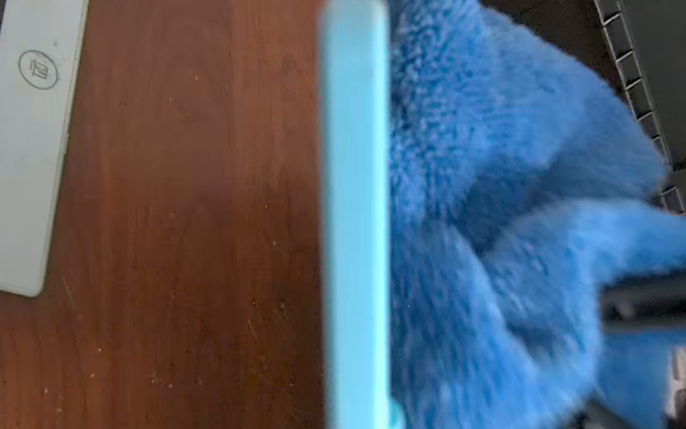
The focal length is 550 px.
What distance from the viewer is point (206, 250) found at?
0.844 ft

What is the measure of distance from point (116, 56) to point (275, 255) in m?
0.109

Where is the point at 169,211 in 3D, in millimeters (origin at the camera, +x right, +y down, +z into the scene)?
(-76, 1, 248)

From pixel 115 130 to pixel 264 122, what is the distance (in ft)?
0.268

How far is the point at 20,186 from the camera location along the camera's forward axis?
0.675 ft

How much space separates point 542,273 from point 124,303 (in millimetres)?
175

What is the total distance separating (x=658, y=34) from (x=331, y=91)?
47.0 centimetres

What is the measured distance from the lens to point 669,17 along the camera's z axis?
0.434 metres

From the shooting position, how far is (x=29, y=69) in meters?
0.216

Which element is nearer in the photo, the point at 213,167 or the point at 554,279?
the point at 554,279

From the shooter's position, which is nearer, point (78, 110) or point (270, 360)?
point (78, 110)

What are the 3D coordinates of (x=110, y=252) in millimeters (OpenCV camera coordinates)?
(-92, 16, 225)

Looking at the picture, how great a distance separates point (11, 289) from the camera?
19.6cm

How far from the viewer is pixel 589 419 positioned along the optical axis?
0.125m

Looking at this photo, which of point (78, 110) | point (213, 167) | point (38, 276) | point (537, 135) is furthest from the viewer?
point (213, 167)

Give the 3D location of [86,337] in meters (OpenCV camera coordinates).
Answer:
(-0.097, 0.045, 0.212)

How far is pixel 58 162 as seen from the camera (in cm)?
21.7

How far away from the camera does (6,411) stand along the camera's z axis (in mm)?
188

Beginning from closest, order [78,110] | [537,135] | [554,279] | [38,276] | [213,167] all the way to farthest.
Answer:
[554,279]
[537,135]
[38,276]
[78,110]
[213,167]

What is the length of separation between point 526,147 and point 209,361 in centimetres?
17.5

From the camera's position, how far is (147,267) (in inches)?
9.24

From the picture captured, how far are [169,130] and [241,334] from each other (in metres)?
0.092
